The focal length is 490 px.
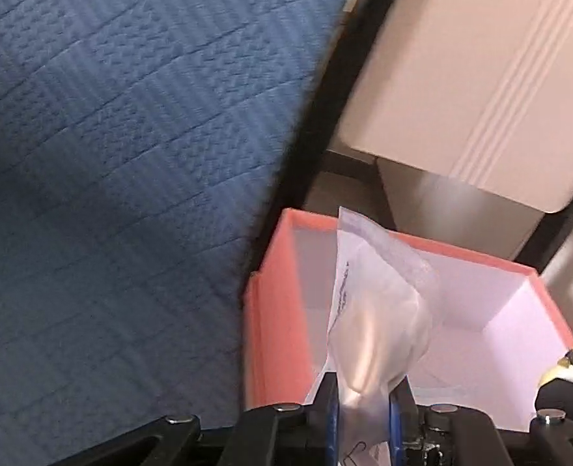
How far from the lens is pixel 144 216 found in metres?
0.457

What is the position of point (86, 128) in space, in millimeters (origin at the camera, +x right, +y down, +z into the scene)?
(-178, -93, 400)

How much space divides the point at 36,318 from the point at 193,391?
0.509 feet

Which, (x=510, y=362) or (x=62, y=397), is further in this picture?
(x=510, y=362)

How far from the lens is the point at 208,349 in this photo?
42.7 cm

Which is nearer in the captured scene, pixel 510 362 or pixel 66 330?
pixel 66 330

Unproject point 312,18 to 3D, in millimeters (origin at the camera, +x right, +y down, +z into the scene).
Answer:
(15, -164, 348)

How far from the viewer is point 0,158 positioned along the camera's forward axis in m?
0.401

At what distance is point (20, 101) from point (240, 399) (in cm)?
32.7

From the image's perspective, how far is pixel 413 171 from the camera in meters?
1.277

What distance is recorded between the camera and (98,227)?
0.460m

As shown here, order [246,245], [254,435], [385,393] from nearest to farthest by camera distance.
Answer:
1. [254,435]
2. [385,393]
3. [246,245]

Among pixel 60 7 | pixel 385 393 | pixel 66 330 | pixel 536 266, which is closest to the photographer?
pixel 385 393

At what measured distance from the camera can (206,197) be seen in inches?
17.42

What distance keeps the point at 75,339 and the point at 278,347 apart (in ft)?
0.588

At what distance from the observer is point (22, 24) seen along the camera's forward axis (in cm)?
33.3

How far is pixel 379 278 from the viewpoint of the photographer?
137mm

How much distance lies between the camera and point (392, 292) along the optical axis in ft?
0.443

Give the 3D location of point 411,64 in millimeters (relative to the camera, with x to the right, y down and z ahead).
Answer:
(100, -143, 384)

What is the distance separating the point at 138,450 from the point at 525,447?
7.7 centimetres

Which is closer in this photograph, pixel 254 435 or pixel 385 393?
pixel 254 435

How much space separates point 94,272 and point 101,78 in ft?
0.599

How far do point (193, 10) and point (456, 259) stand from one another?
1.139 feet
